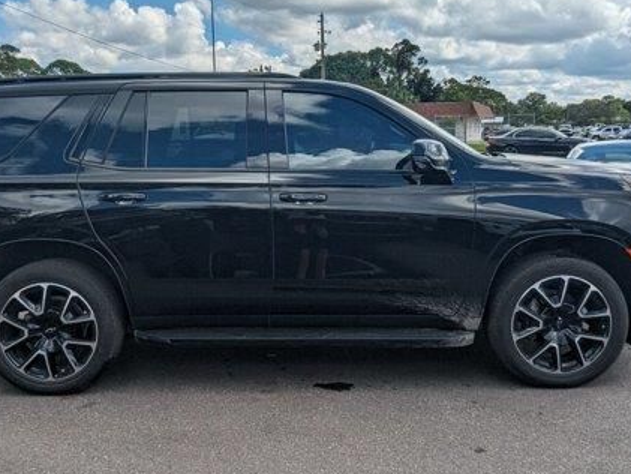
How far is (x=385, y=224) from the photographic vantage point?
404cm

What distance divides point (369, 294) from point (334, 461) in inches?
43.0

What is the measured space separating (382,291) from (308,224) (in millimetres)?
612

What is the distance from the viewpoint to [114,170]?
4051mm

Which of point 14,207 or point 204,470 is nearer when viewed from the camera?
point 204,470

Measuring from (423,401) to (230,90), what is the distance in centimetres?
221

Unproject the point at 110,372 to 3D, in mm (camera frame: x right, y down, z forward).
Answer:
(-1386, 914, 4566)

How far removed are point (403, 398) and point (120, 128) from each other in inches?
93.6

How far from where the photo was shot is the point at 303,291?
13.5ft

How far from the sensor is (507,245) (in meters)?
4.12

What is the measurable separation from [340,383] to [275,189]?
1.33 metres

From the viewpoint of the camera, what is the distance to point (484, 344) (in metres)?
5.21

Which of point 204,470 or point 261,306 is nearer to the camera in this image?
point 204,470

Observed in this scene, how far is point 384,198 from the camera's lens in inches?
159

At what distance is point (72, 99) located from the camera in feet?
13.6

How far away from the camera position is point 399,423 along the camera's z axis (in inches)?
148

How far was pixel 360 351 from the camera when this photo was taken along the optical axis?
5018 millimetres

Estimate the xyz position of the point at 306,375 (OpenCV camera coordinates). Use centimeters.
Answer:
(-6, 91, 450)

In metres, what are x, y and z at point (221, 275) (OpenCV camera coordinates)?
(-0.57, 0.23, 4.08)

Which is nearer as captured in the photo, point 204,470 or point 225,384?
point 204,470

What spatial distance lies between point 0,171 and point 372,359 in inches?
108
